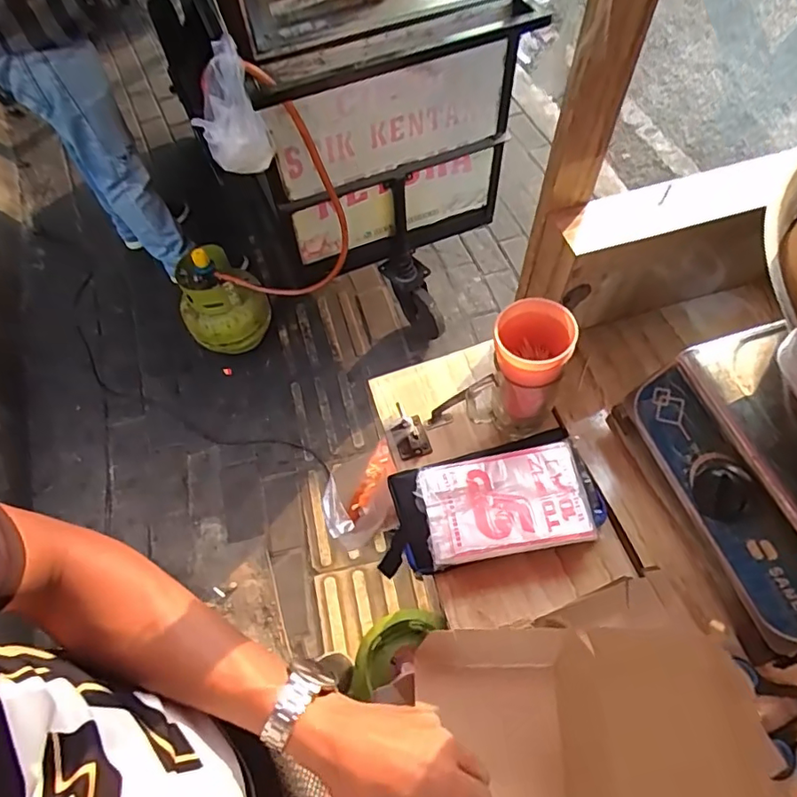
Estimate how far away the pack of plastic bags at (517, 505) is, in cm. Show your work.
Endpoints: (427, 520), (585, 489)
True span ≈ 16.6 cm
Span in the image = √((585 − 427)² + (520 − 489)²) = 161 px
Focal length ≈ 540 px
Depth = focal length × true span ÷ span in the image = 540 × 16.6 ÷ 161 = 55.7 cm
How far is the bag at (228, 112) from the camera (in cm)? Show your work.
Endpoints: (212, 41), (261, 173)
True span ≈ 27.3 cm
Span in the image = √((261 − 212)² + (173 − 41)²) = 141 px
Depth = focal length × true span ÷ span in the image = 540 × 27.3 ÷ 141 = 104.6 cm
